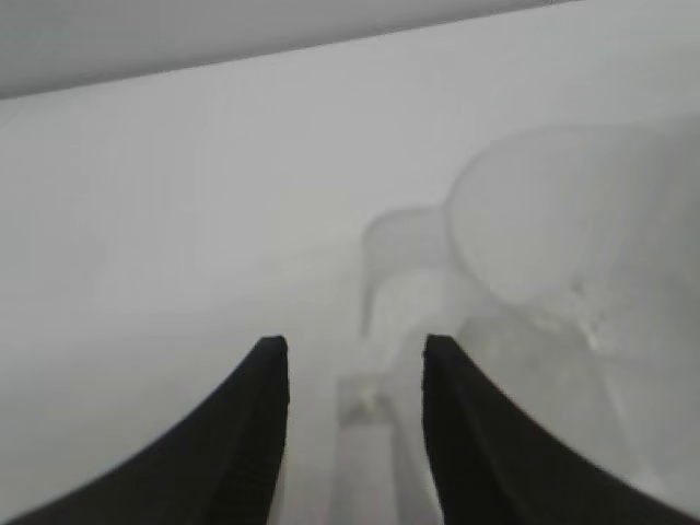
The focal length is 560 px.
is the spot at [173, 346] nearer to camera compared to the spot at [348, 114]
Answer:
yes
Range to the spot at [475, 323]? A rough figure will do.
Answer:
Around 199 mm.
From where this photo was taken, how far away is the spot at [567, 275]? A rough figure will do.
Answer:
It's roughly 213 mm from the lens.
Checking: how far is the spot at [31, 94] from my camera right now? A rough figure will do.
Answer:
About 327 mm from the camera.
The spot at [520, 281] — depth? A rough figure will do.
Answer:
212 mm from the camera.
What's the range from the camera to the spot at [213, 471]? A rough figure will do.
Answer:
72 mm from the camera.
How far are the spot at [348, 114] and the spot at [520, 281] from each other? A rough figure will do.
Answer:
Somewhere around 132 mm.
